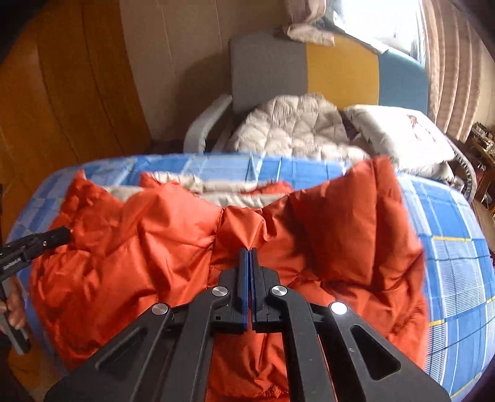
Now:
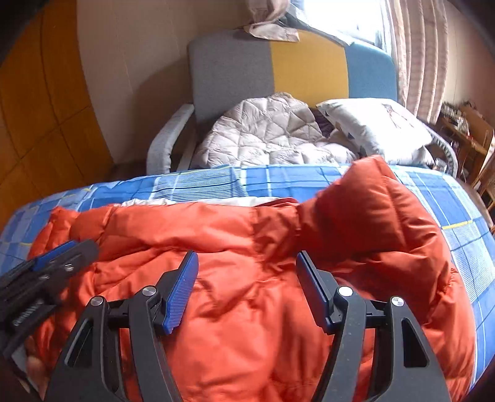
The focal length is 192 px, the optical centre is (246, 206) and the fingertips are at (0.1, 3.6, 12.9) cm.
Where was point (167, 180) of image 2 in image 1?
[197, 161]
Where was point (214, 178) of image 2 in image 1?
[235, 164]
